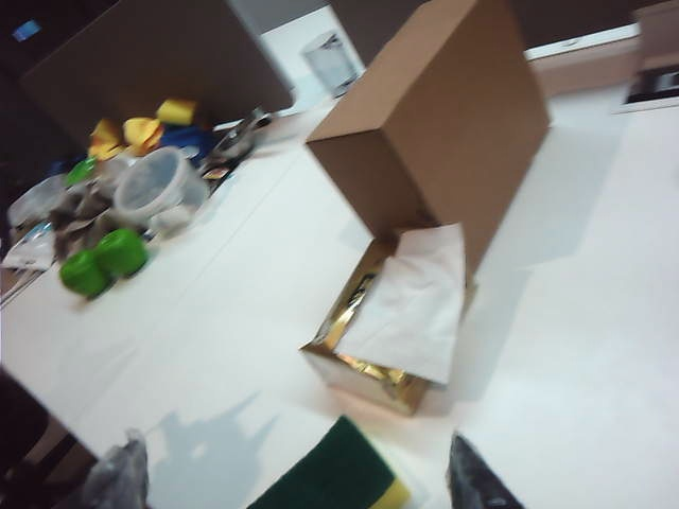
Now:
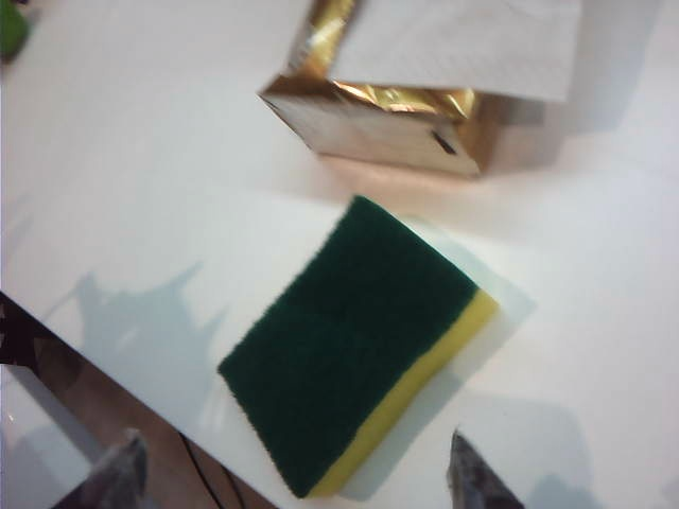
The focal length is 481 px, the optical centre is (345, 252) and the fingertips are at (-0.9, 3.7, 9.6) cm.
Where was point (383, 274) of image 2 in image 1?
[349, 462]
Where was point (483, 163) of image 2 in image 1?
[414, 408]
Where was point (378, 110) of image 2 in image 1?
[356, 371]
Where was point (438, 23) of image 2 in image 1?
[390, 334]
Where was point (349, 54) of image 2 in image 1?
[347, 340]
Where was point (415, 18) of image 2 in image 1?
[380, 330]
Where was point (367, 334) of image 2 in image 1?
[335, 498]
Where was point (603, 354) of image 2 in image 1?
out of view
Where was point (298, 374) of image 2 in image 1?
out of view
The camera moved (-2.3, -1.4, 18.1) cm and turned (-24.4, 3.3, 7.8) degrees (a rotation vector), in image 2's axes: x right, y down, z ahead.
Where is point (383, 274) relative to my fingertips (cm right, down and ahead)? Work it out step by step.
In image 1: (349, 462)
Lens distortion: small
Without the rotation = (349, 462) rotated by (24.4, -3.3, -7.8) degrees = (335, 245)
Disparity in x = 335 − 383 = -48 px
Pixels from centre = 335 − 345 = -10 px
Depth = (focal length × move right − pixels from centre × move ahead) ÷ disparity = (481 × (-2.3) − (-10) × 18.1) ÷ (-48) = (-1106.3 − (-181)) ÷ (-48) = -925.3 ÷ (-48) = 19.3 cm
Right of the camera = (x − centre x) × depth ÷ focal length = (383 − 345) × 19.3 ÷ 481 = 1.5 cm
Down from the camera = (y − centre y) × depth ÷ focal length = (274 − 252) × 19.3 ÷ 481 = 0.9 cm
Offset = (right, down, depth) − fingertips = (1.5, 0.9, 19.3) − (-0.9, 3.7, 9.6) = (2.4, -2.8, 9.7) cm
Between the fingers? no
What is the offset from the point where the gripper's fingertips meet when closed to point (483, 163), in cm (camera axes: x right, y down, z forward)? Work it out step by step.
In image 1: (414, 408)
Lens distortion: small
Without the rotation = (414, 408) rotated by (24.4, -3.3, -7.8) degrees = (389, 190)
Disparity in x = 389 − 483 = -94 px
Pixels from centre = 389 − 345 = 44 px
Depth = (focal length × move right − pixels from centre × move ahead) ÷ disparity = (481 × (-2.3) − 44 × 18.1) ÷ (-94) = (-1106.3 − 796.4) ÷ (-94) = -1902.7 ÷ (-94) = 20.2 cm
Right of the camera = (x − centre x) × depth ÷ focal length = (483 − 345) × 20.2 ÷ 481 = 5.8 cm
Down from the camera = (y − centre y) × depth ÷ focal length = (163 − 252) × 20.2 ÷ 481 = -3.7 cm
Offset = (right, down, depth) − fingertips = (5.8, -3.7, 20.2) − (-0.9, 3.7, 9.6) = (6.7, -7.4, 10.6) cm
Between the fingers? no
